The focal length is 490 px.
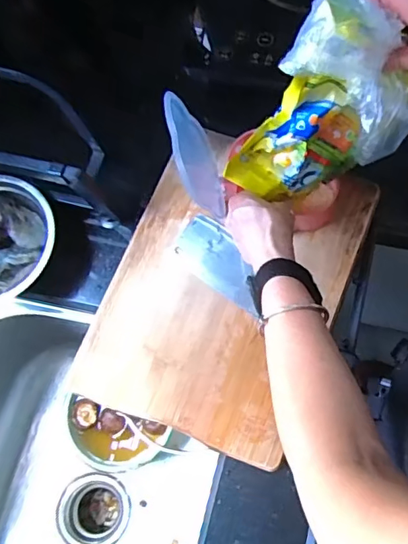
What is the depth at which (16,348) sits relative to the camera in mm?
778

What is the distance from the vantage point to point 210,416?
22.37 inches

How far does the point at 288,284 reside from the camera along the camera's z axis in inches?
15.34

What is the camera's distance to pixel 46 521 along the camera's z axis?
0.837 meters

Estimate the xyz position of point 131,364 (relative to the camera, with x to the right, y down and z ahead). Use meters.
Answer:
(-0.077, 0.110, 0.603)

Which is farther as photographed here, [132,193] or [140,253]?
[132,193]

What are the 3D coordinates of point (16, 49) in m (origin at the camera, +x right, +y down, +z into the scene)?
(-0.212, -0.264, 0.669)

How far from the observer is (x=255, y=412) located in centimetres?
56.3

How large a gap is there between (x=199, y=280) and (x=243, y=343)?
0.097m

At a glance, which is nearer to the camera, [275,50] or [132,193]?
[275,50]

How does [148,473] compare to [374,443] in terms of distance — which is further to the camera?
[148,473]

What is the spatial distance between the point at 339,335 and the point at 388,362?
793mm

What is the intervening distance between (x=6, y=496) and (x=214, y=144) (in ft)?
2.078

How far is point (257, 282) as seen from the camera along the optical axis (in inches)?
16.26

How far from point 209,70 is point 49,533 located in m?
0.736

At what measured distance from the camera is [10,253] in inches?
27.06

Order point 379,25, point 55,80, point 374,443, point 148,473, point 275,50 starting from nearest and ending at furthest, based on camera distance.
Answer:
point 374,443, point 379,25, point 275,50, point 55,80, point 148,473

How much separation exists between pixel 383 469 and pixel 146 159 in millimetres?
600

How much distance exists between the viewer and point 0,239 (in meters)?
0.690

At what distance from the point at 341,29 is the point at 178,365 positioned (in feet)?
1.290

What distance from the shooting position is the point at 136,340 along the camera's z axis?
0.611 meters

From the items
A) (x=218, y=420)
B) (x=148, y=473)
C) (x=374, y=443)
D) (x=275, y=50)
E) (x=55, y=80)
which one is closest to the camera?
(x=374, y=443)

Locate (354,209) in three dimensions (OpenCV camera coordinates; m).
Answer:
(0.193, -0.078, 0.598)
